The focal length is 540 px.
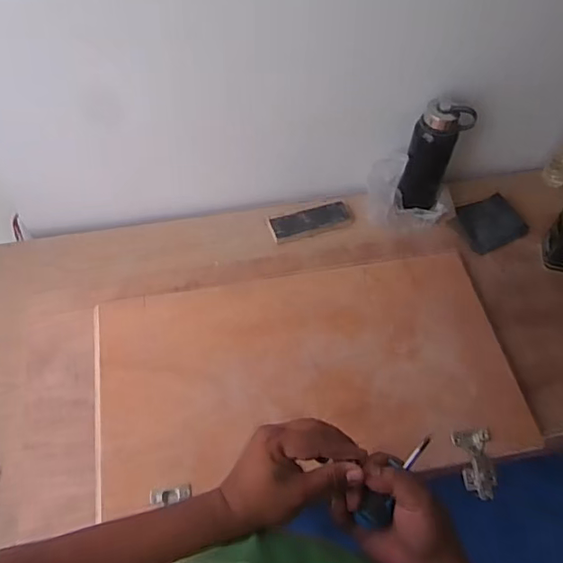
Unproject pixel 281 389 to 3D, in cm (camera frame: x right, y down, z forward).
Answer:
(-0.1, 18.5, 92.4)

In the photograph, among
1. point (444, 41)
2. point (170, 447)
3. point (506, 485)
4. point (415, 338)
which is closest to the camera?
point (170, 447)

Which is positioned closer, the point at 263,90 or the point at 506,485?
the point at 263,90

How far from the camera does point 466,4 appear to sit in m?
1.049

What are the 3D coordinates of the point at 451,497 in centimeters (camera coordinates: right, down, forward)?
(46.9, 59.5, 148.8)

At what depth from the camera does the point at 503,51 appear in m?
1.085

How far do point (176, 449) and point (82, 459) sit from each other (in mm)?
169

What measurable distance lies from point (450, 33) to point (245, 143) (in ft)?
1.520

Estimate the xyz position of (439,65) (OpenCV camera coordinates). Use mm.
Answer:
(326, -447, 1118)

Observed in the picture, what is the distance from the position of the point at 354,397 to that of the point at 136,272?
497 mm

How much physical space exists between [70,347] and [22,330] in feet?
0.303

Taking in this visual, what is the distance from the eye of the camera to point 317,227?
1169 millimetres

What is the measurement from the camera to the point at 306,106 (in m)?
1.142

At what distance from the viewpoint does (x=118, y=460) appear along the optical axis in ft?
2.859

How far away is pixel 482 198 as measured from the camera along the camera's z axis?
47.76 inches

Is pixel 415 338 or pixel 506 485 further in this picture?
pixel 506 485

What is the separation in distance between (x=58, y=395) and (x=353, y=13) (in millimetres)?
911

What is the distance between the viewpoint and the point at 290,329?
3.261ft

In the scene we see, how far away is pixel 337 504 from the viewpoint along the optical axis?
0.498 metres

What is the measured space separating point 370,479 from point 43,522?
62.5 centimetres

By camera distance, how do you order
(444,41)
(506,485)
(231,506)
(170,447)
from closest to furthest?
(231,506)
(170,447)
(444,41)
(506,485)

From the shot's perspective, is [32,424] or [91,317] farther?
[91,317]

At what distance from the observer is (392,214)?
1.150 metres
